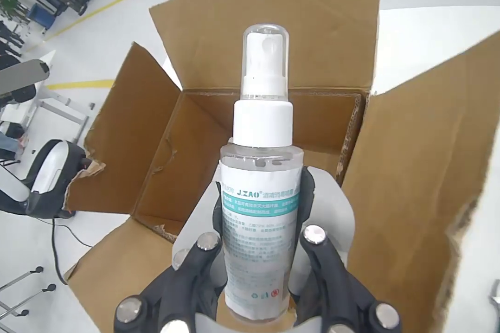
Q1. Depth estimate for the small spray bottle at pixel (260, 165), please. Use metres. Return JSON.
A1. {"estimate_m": 0.092}

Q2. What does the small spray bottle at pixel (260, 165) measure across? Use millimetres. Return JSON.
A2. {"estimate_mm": 36}

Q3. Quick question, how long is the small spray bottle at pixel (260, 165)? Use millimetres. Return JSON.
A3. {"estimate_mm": 142}

